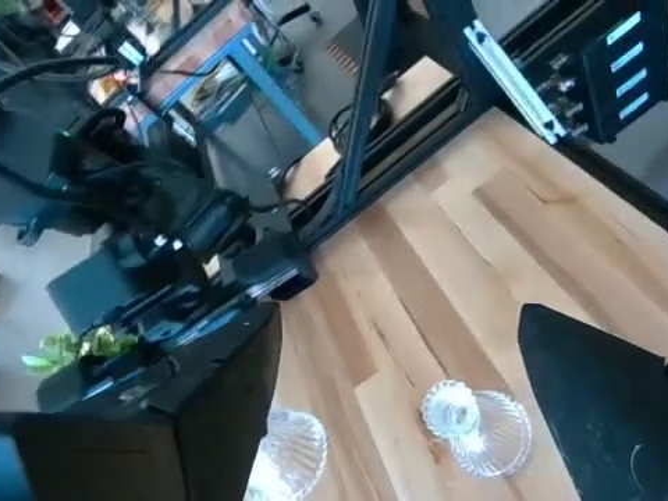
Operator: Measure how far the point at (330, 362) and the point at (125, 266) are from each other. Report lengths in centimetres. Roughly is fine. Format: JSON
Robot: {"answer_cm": 30}
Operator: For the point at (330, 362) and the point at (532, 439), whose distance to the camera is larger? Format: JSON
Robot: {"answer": "point at (330, 362)"}
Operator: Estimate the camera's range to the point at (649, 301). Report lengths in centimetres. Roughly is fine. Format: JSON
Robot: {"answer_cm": 35}
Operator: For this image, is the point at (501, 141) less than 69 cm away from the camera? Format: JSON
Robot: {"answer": true}
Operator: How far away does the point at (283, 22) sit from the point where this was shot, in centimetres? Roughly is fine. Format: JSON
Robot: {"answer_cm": 314}
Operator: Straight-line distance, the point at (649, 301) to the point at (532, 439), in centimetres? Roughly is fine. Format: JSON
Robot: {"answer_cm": 15}
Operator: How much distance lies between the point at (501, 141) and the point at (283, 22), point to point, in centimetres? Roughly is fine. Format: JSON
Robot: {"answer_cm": 304}
